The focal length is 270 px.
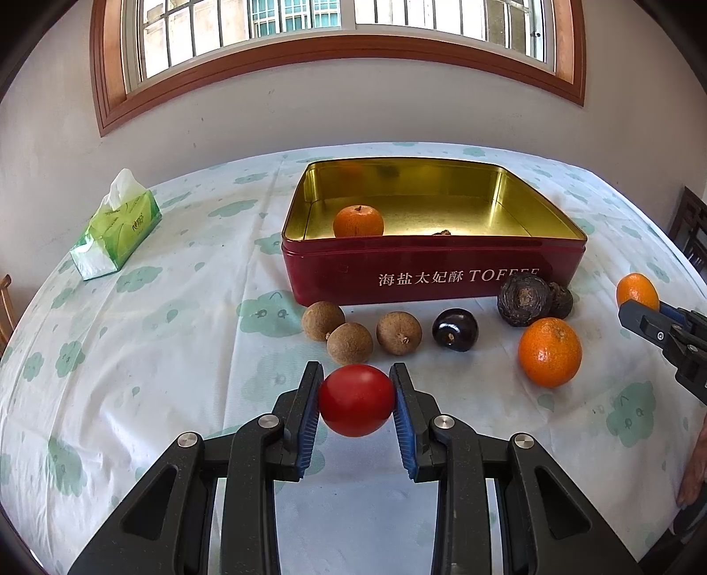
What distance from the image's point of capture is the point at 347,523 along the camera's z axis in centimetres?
8.9

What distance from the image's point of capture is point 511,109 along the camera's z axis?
55.2cm

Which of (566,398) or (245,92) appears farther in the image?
(245,92)

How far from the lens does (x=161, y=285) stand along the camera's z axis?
0.705 feet

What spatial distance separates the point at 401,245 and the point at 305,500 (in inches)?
5.67

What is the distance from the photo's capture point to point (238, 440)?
0.068 m

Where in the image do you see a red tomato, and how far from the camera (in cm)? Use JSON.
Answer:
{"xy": [355, 400], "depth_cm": 9.7}

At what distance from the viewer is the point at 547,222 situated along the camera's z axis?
0.693ft

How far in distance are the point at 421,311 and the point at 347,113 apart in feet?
2.017

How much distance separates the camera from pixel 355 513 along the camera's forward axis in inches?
3.66

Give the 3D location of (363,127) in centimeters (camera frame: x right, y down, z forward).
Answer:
(1.9, -44.0, 59.5)

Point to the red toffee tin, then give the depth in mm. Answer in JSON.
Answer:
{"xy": [433, 270], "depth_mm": 167}

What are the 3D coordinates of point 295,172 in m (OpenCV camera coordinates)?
(-0.099, -0.208, 0.405)

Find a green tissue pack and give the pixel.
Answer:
[115, 230]

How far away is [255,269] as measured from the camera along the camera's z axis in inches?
8.68

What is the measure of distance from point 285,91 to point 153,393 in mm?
684

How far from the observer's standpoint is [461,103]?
0.552 m

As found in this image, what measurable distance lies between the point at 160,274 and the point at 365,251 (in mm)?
219

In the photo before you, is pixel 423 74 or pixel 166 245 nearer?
pixel 166 245

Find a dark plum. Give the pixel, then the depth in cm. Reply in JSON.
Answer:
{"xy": [455, 330], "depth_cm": 14.5}

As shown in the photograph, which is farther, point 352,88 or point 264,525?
point 352,88
